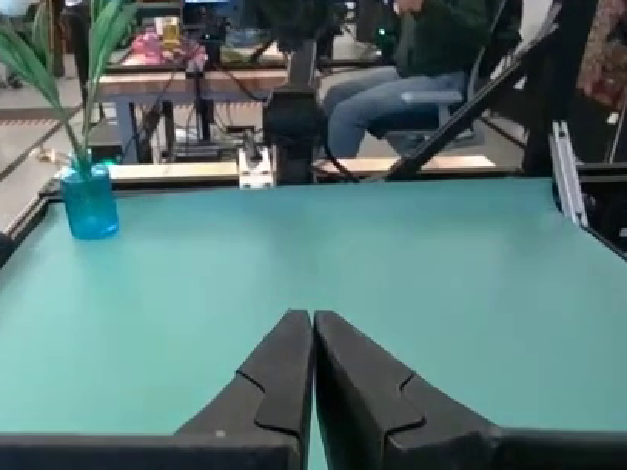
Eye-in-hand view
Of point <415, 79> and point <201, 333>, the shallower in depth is point <201, 333>.
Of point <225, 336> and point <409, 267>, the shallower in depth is point <225, 336>.
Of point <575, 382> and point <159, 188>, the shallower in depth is point <575, 382>.
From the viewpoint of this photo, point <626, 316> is 19.9 inches away.
